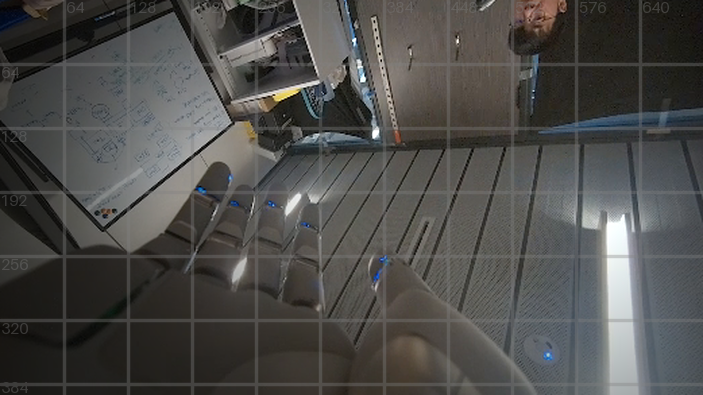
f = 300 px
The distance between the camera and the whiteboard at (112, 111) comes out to 1.71 metres.
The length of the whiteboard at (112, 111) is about 1.11 metres.
